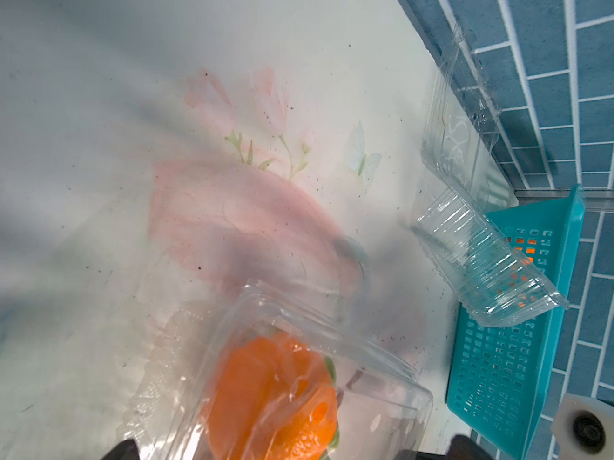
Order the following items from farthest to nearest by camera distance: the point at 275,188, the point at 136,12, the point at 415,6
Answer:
the point at 415,6, the point at 275,188, the point at 136,12

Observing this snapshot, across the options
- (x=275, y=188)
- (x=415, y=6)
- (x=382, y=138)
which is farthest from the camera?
(x=415, y=6)

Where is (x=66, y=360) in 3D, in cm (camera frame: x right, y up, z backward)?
(-9.1, -4.6, -11.0)

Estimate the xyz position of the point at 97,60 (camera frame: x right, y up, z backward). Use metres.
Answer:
(-0.075, 0.056, -0.115)

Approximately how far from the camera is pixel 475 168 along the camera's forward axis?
43.6 centimetres

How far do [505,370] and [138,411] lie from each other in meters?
0.446

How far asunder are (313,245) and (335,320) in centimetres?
6.4

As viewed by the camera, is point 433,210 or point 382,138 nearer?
point 382,138

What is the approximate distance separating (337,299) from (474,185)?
0.310 m

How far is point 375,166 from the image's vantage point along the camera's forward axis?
0.257 meters

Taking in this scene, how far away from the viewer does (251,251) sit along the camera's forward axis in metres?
0.171

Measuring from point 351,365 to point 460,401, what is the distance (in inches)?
11.90

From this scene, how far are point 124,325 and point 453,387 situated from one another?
0.488m

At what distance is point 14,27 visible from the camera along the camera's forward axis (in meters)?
0.099

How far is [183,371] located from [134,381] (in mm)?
23

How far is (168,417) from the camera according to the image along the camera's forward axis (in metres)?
0.141

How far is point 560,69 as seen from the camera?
34.8 centimetres

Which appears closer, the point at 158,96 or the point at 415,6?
the point at 158,96

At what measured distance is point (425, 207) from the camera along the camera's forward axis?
1.100 ft

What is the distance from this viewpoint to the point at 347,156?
22.8 centimetres

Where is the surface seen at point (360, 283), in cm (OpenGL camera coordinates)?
(4.3, -4.2, -25.6)

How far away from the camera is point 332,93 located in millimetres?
211

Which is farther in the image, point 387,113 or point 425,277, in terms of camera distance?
point 425,277
